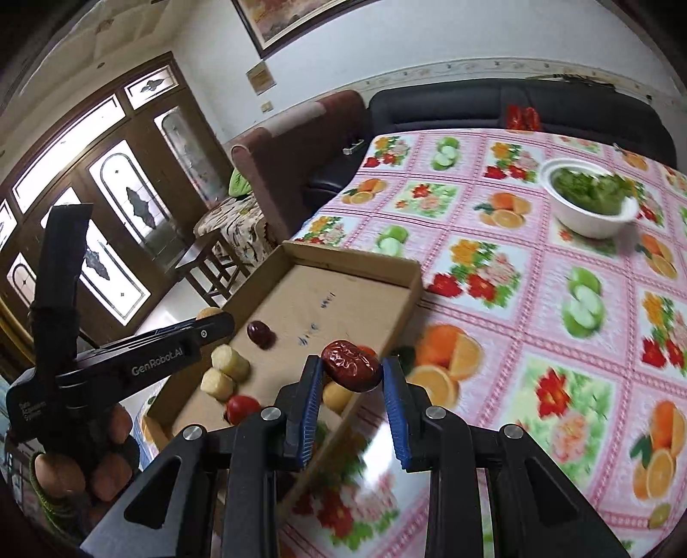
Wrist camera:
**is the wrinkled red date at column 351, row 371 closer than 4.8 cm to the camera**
No

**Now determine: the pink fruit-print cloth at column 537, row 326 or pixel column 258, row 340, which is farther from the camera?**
pixel column 258, row 340

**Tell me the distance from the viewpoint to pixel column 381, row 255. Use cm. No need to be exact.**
27

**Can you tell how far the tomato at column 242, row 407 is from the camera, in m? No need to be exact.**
0.20

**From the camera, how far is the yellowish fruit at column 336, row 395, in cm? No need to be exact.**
19

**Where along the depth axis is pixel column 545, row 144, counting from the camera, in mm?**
303

